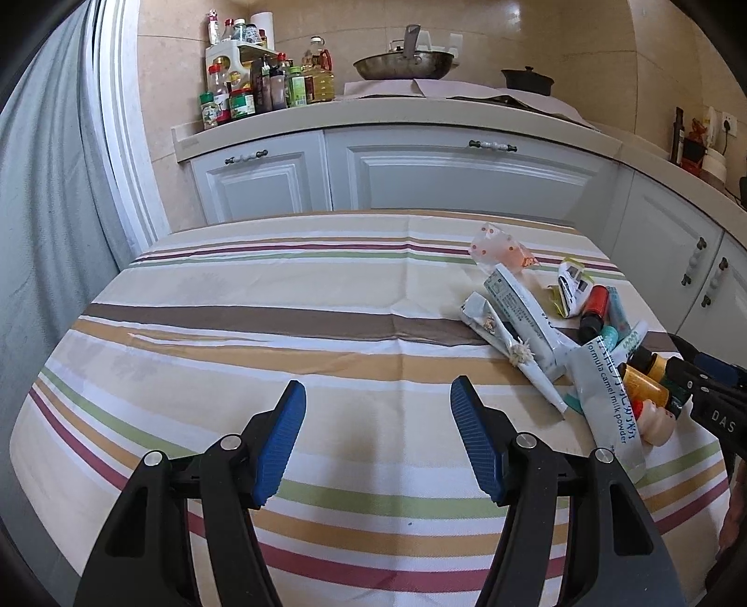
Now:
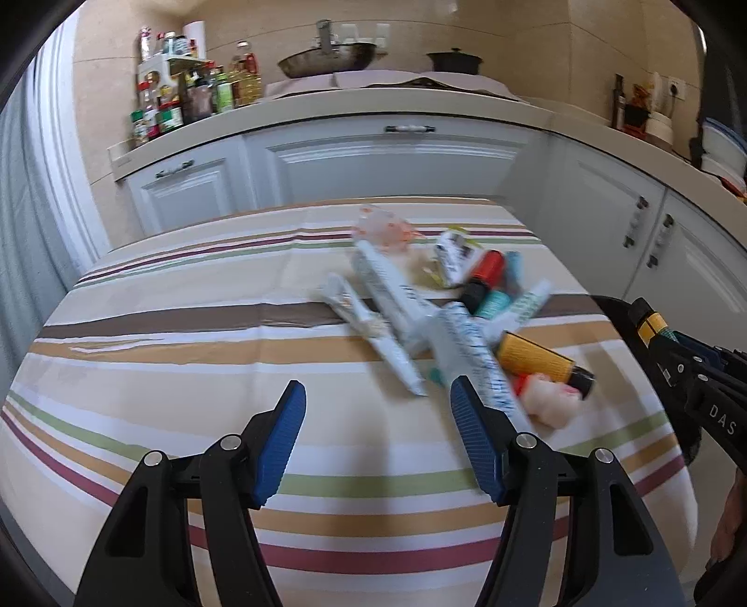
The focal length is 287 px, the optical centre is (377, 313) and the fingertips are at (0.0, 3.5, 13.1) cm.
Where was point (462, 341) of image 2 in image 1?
[606, 371]
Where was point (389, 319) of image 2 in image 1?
[529, 344]
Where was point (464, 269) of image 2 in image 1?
[578, 301]
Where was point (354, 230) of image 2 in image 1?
[472, 248]
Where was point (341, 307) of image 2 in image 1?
[483, 328]
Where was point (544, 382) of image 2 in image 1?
[651, 407]
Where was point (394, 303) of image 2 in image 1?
[536, 330]
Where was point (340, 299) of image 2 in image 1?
[482, 320]
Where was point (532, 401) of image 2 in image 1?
[643, 423]
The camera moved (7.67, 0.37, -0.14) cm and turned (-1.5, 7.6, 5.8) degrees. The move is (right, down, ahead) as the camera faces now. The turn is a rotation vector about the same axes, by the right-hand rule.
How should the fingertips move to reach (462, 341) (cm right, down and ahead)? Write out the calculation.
In image 1: (606, 371)
Lens distortion: too large to triangulate
Depth ≈ 15.1 cm
Right of the camera ≈ 4.7 cm
Down from the camera ≈ 1.5 cm
From the fingertips = (right, down, depth) - fingertips = (4.7, 1.5, 15.1) - (0.0, 3.5, 13.1) = (4.7, -2.0, 2.0) cm
Between the fingers? no
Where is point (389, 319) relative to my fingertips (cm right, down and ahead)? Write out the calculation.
In image 1: (529, 344)
Lens distortion: too large to triangulate
Depth ≈ 19.7 cm
Right of the camera = (x - centre x) × depth / focal length = (389 - 377) × 19.7 / 287 = 0.8 cm
Down from the camera = (y - centre y) × depth / focal length = (319 - 313) × 19.7 / 287 = 0.4 cm
From the fingertips = (right, down, depth) - fingertips = (0.8, 0.4, 19.7) - (0.0, 3.5, 13.1) = (0.8, -3.1, 6.6) cm
Between the fingers? no
